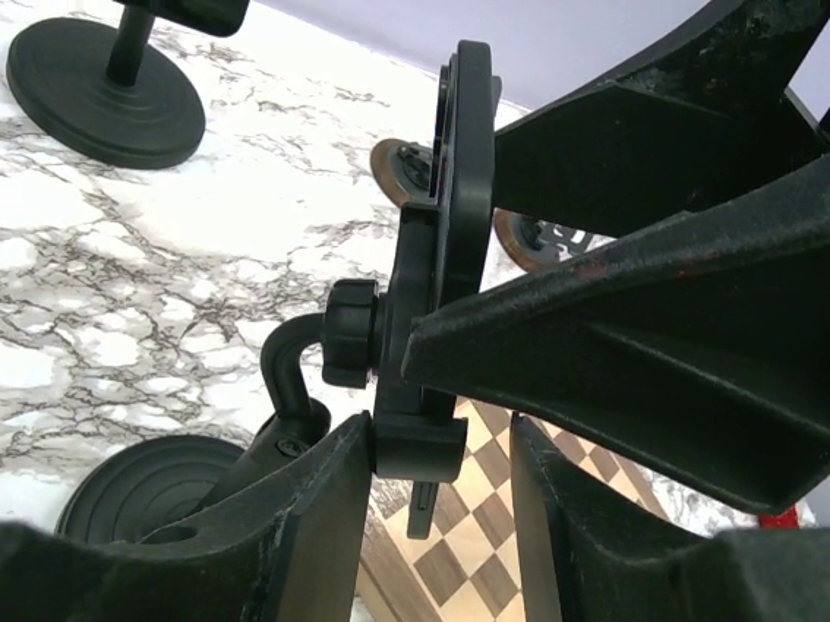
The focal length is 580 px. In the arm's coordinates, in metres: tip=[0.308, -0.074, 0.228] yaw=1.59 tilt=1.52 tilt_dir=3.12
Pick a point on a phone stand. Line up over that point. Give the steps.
Phone stand: at (420, 448)
Spot straight below the gripper: (440, 430)
Offset right in the image ~ -0.008 m
Offset up in the image ~ -0.009 m
Image right, in the arm's axes = (cos(yaw), sin(yaw)) = (cos(1.59), sin(1.59)) = (-0.019, 1.000)
Image up, in the arm's axes = (-sin(yaw), cos(yaw)) = (-1.000, -0.019)
Move = offset right * image right + offset up * image up = -0.008 * (-0.019, 1.000) + (-0.009) * (-1.000, -0.019) = (0.009, -0.008) m
Goal = tip + move = (0.308, -0.074) + (0.009, -0.008) = (0.317, -0.082) m
Length of the move = sqrt(0.009**2 + (-0.008)**2) = 0.012 m
Lined up already (within 0.02 m)? 0.012 < 0.02, so yes
